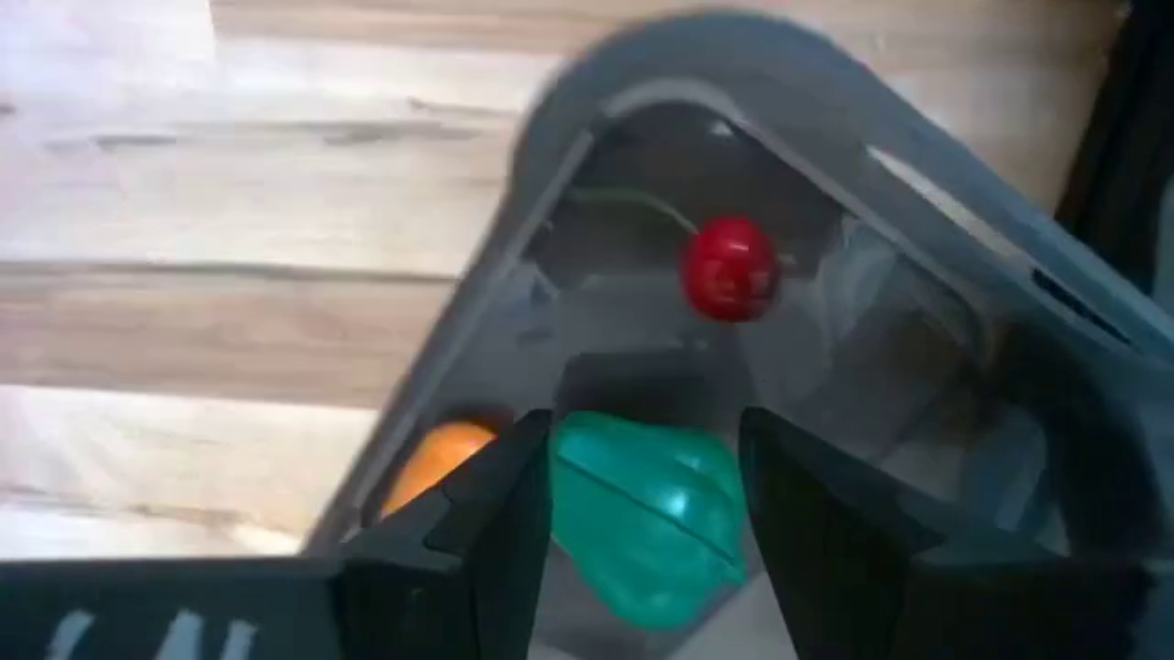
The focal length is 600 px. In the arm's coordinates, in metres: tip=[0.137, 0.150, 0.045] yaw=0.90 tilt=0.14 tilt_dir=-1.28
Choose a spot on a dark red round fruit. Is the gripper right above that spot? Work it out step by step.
Dark red round fruit: pixel (730, 263)
Spot straight below the gripper: (655, 303)
Gap right in the image ≈ 0.017 m
Gap up in the image ≈ 0.016 m
Image right, in the arm's axes = (cos(yaw), sin(yaw)) = (cos(0.90), sin(0.90)) = (0.622, 0.783)
Image up, in the arm's axes = (-sin(yaw), cos(yaw)) = (-0.783, 0.622)
Move = gap right × image right + gap up × image up = 0.017 × (0.622, 0.783) + 0.016 × (-0.783, 0.622) = (-0.002, 0.023) m
New position = tip + move = (0.137, 0.150) + (-0.002, 0.023) = (0.135, 0.173) m
Distance to move = √((-0.002)² + 0.023²) = 0.023 m
Lined up (within 0.02 m)? 0.023 ≥ 0.02, so no
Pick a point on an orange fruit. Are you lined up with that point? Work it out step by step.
Orange fruit: pixel (454, 440)
Spot straight below the gripper: (655, 303)
Gap right in the image ≈ -0.053 m
Gap up in the image ≈ -0.034 m
Image right, in the arm's axes = (cos(yaw), sin(yaw)) = (cos(0.90), sin(0.90)) = (0.622, 0.783)
Image up, in the arm's axes = (-sin(yaw), cos(yaw)) = (-0.783, 0.622)
Move = gap right × image right + gap up × image up = -0.053 × (0.622, 0.783) + (-0.034) × (-0.783, 0.622) = (-0.006, -0.063) m
New position = tip + move = (0.137, 0.150) + (-0.006, -0.063) = (0.131, 0.087) m
Distance to move = √((-0.006)² + (-0.063)²) = 0.063 m
Lined up (within 0.02 m)? 0.063 ≥ 0.02, so no
